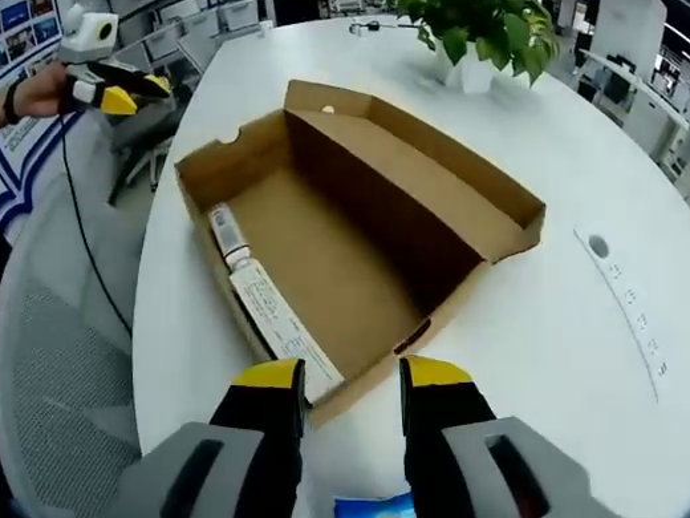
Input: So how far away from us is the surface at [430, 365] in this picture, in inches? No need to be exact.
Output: 4 in
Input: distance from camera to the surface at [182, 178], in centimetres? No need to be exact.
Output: 28 cm
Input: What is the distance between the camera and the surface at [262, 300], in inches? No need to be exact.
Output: 8 in
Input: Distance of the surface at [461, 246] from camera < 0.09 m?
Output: nope
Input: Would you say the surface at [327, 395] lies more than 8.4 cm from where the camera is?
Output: yep
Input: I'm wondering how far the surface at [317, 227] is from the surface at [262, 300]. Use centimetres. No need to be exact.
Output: 13 cm
